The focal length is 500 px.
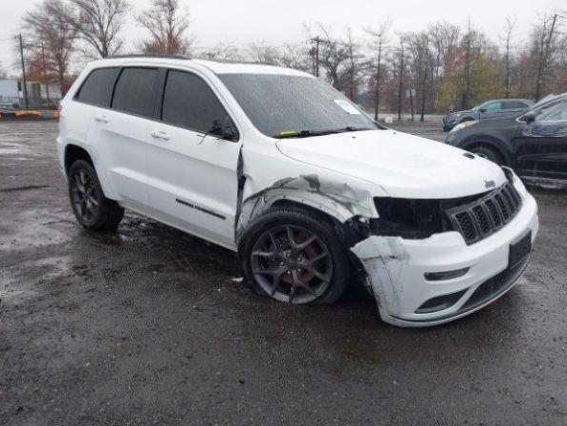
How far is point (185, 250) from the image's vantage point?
194 inches

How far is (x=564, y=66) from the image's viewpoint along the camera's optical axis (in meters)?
35.5

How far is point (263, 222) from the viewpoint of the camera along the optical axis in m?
3.51

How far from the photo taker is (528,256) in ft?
12.0

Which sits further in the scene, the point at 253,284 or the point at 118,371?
the point at 253,284

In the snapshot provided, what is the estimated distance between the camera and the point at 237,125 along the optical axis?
12.4 ft

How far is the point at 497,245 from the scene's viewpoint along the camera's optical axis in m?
3.16

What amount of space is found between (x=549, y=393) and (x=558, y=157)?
616 centimetres

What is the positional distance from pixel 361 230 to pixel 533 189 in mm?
6920

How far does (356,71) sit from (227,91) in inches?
1596

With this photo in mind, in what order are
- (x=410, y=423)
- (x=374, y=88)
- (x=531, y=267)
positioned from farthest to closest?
(x=374, y=88), (x=531, y=267), (x=410, y=423)

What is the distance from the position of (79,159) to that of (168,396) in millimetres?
3586

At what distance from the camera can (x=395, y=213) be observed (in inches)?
121

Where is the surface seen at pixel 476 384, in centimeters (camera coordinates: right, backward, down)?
(106, -273, 94)

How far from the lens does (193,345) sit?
10.2 feet

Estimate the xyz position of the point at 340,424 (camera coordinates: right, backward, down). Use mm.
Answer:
(276, -2392, 1018)

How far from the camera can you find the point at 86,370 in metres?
2.81

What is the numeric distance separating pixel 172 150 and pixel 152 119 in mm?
473

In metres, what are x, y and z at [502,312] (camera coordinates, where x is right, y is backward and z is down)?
(1.58, -3.58, 0.72)

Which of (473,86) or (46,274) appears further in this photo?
(473,86)

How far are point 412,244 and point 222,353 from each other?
1.32 m

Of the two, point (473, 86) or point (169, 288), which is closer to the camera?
point (169, 288)

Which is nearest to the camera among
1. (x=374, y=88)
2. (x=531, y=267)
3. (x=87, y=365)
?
(x=87, y=365)
